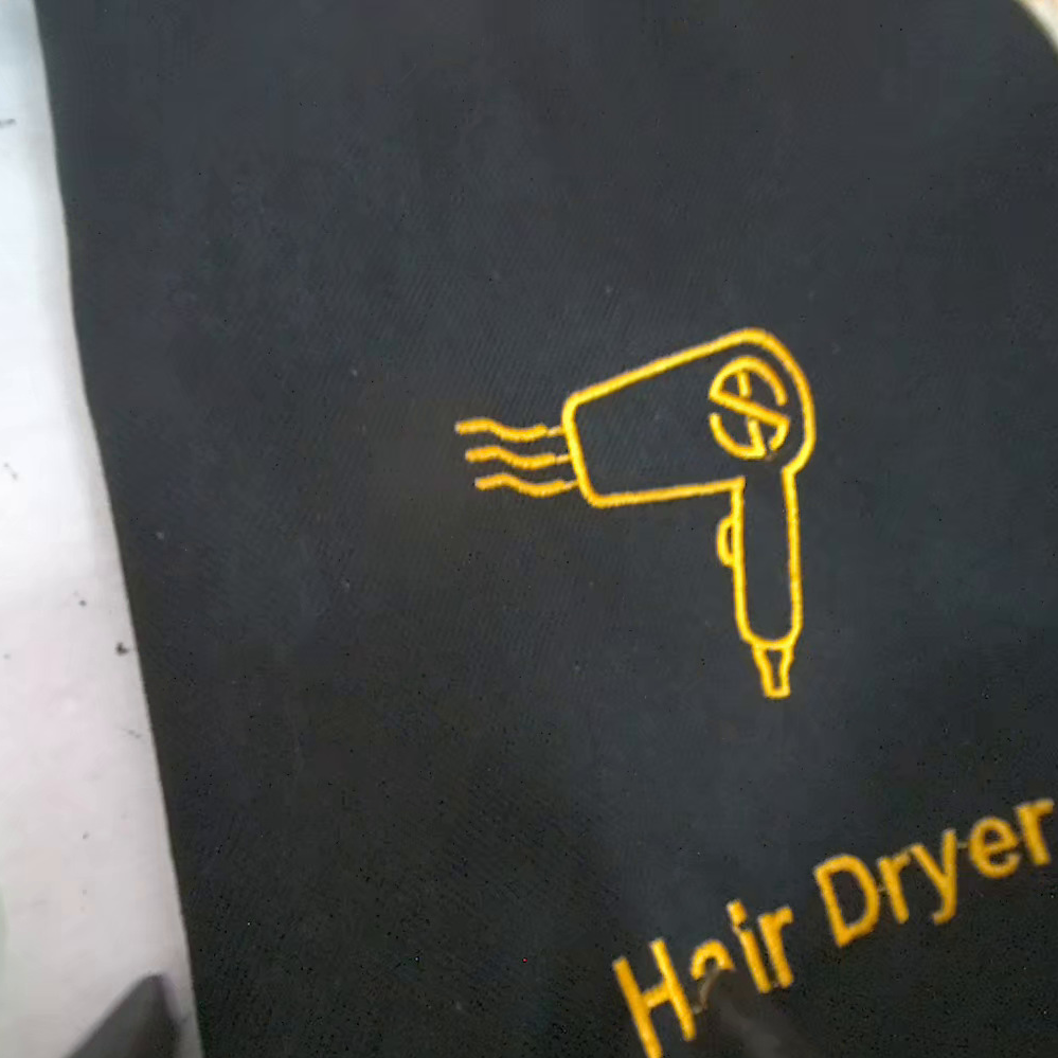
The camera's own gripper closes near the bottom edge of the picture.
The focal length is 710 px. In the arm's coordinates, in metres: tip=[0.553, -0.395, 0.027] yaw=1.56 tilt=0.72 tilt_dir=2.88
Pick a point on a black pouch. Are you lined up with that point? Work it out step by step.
Black pouch: at (551, 615)
Spot straight below the gripper: (431, 997)
Gap right in the image ≈ 0.020 m
Gap up in the image ≈ 0.054 m
Image right, in the arm's axes = (cos(yaw), sin(yaw)) = (cos(1.56), sin(1.56)) = (0.011, 1.000)
Image up, in the arm's axes = (-sin(yaw), cos(yaw)) = (-1.000, 0.011)
Move = gap right · image right + gap up · image up = 0.020 · (0.011, 1.000) + 0.054 · (-1.000, 0.011) = (-0.054, 0.021) m
Goal = tip + move = (0.553, -0.395) + (-0.054, 0.021) = (0.499, -0.374) m
Length of the move = √((-0.054)² + 0.021²) = 0.058 m
Lined up (within 0.02 m)? 0.058 ≥ 0.02, so no
